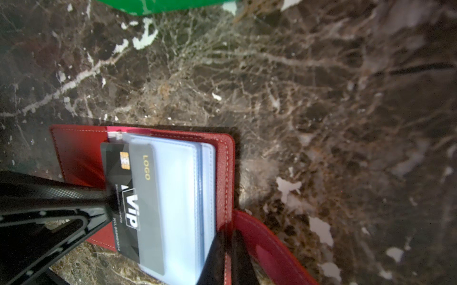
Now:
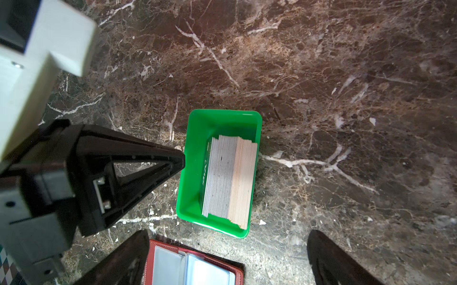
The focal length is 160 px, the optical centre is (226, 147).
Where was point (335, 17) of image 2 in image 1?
out of view
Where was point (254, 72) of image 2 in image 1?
out of view
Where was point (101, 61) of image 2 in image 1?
out of view
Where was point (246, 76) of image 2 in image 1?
out of view
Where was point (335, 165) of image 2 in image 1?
out of view
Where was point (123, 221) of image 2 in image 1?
[32, 109]
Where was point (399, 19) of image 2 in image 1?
out of view
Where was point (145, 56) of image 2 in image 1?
out of view
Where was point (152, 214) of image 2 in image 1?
[64, 79]
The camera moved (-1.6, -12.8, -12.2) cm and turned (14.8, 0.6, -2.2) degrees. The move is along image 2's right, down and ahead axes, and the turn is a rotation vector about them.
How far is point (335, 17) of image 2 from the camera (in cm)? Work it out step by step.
Same point in image 1: out of view, so can't triangulate
Depth ≈ 19.2 cm
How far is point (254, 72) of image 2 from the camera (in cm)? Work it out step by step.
Same point in image 1: out of view, so can't triangulate
Depth ≈ 22.4 cm
